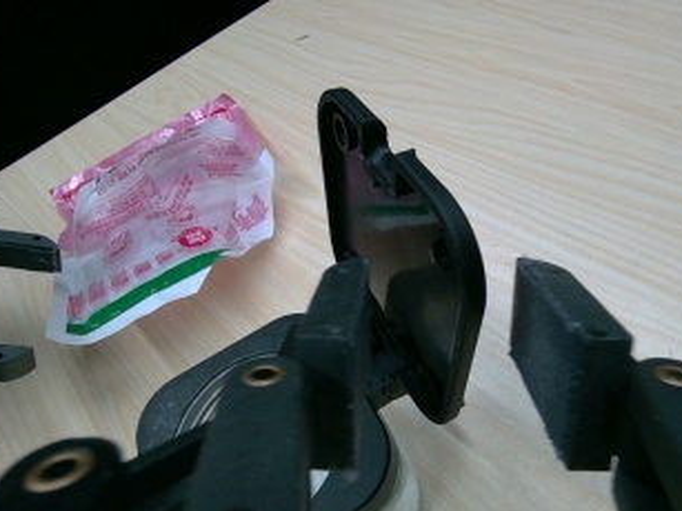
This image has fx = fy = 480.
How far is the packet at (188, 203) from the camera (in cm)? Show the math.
Physical size ~ 15.6 cm
Edge pixels: (56, 277), (272, 157)
Apparent size = sqrt((272 - 56)**2 + (277 - 157)**2) = 247 px
Distance = focal length * physical size / apparent size = 480 * 15.6 / 247 = 30.3 cm
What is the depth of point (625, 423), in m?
0.072
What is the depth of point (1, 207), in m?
0.402
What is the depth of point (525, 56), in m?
0.383
